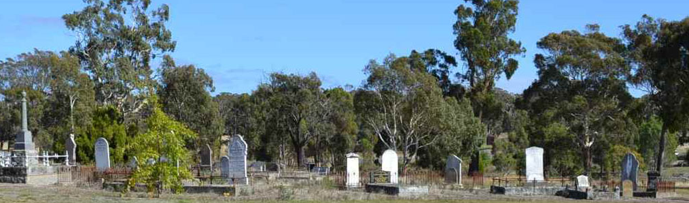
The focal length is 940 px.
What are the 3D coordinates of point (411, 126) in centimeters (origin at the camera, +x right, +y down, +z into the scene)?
(350, 130, 4921)

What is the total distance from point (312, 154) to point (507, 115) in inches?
698

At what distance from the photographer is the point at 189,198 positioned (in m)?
24.5

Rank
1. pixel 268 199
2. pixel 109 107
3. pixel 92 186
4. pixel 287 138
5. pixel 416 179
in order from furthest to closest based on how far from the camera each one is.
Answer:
pixel 287 138, pixel 109 107, pixel 416 179, pixel 92 186, pixel 268 199

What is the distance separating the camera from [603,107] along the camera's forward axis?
51.7 metres

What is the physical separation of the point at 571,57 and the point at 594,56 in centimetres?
132

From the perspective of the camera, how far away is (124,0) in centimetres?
5784

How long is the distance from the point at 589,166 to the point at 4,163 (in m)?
29.1

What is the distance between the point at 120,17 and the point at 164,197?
3501cm

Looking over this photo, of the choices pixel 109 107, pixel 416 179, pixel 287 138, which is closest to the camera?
pixel 416 179

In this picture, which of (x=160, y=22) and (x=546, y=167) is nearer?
(x=546, y=167)

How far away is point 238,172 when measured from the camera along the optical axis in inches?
1242

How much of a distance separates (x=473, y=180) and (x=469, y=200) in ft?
27.2

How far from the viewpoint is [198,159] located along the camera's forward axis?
5241 cm

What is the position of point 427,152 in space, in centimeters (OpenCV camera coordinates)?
(445, 271, 5031)

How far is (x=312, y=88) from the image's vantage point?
52.1 m

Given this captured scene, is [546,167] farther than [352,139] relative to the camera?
No

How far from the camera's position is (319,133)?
177 feet

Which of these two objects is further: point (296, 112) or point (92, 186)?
point (296, 112)

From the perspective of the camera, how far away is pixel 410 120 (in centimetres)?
4989

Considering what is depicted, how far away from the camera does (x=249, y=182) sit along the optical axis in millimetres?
31982

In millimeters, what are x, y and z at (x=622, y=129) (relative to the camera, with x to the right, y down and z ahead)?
(15005, 1525, 50957)

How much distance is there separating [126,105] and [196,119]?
8.94 metres
